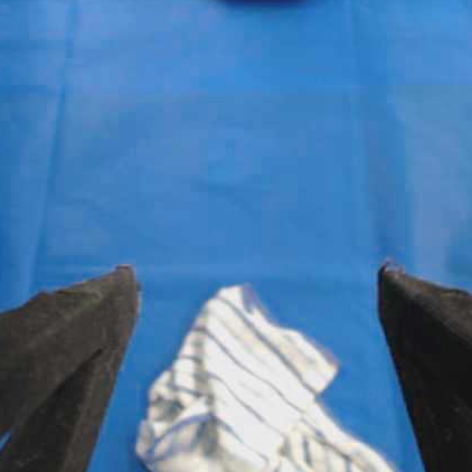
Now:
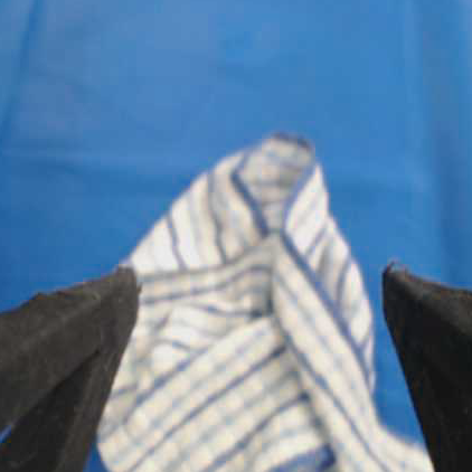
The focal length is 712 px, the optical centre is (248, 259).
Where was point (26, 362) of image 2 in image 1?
on the gripper
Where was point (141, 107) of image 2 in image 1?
[148, 226]
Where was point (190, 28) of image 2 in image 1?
[185, 154]
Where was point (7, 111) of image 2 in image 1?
[40, 232]
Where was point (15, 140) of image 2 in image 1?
[48, 258]
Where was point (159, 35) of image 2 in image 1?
[160, 161]
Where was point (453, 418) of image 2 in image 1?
on the gripper
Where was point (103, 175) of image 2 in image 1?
hidden
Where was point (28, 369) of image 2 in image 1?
on the gripper
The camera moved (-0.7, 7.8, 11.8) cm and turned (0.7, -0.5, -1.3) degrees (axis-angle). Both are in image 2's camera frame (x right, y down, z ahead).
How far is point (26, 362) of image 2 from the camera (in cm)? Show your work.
In image 1: it moves with the camera, so can't triangulate
Depth by eye ≈ 10.7 cm
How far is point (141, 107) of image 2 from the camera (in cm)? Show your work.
In image 1: (148, 226)
Lens distortion: small
With the camera's turn undone = (148, 226) rotated by (-0.7, 0.5, 1.3) degrees = (155, 233)
Disparity in y = 233 − 107 = 126 px
Pixels from centre = 233 − 259 = -26 px
Depth = (focal length × move down − pixels from centre × move ahead) / disparity = (712 × 7.8 − (-26) × 11.8) / 126 = (5553.6 − (-306.8)) / 126 = 5860.4 / 126 = 46.5 cm
